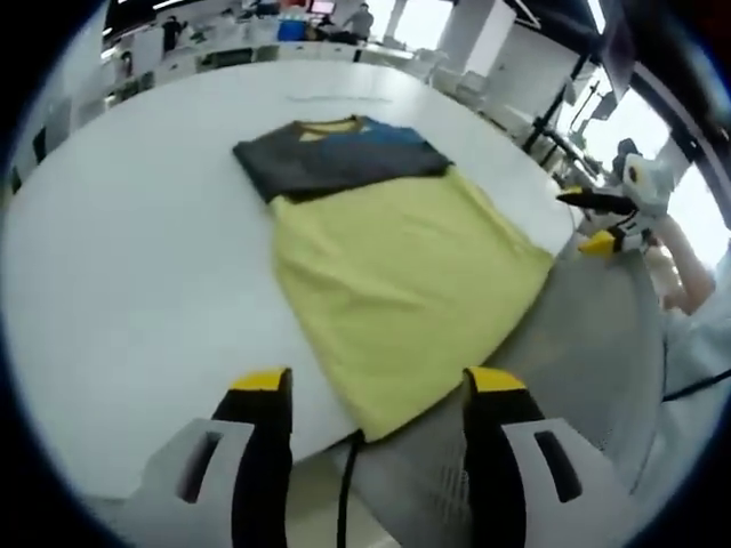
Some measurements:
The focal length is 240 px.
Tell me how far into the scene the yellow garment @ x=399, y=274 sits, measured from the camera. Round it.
9 in
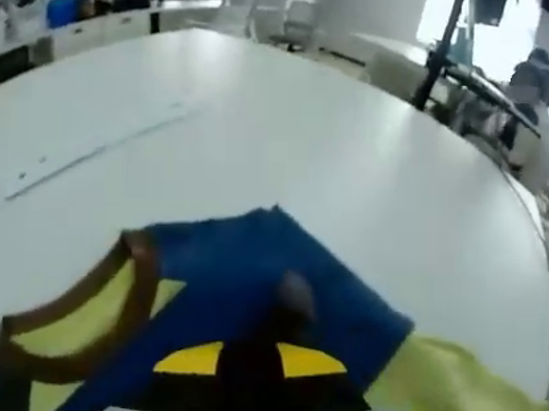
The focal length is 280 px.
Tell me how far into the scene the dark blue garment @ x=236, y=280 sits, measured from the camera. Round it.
7 in
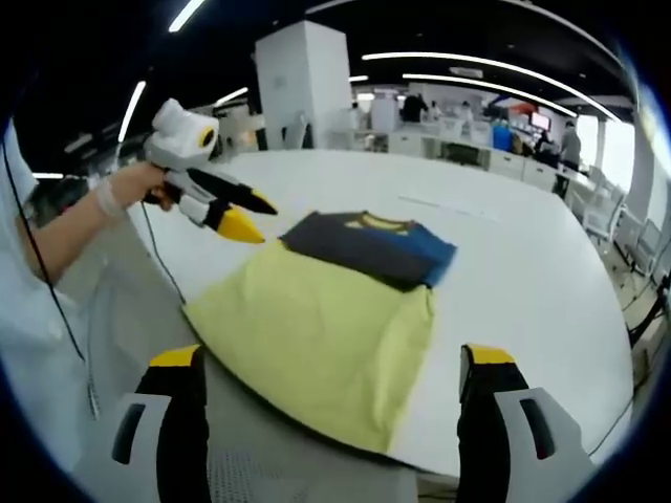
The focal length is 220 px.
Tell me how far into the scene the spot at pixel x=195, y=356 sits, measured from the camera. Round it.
3 in
